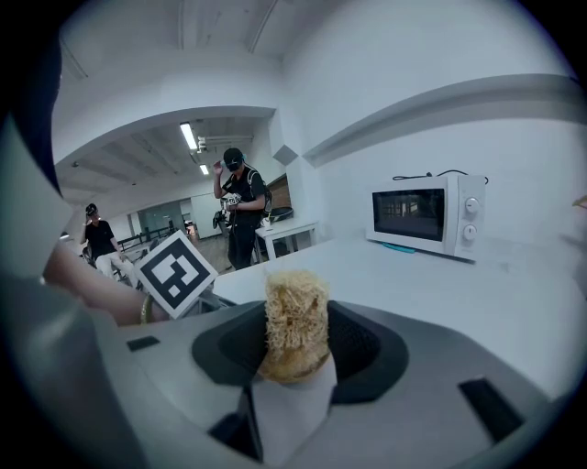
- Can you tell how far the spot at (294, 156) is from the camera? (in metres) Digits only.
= 1.46
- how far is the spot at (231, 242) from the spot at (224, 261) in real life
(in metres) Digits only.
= 1.59
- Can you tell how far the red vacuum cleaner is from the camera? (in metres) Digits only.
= no red vacuum cleaner visible
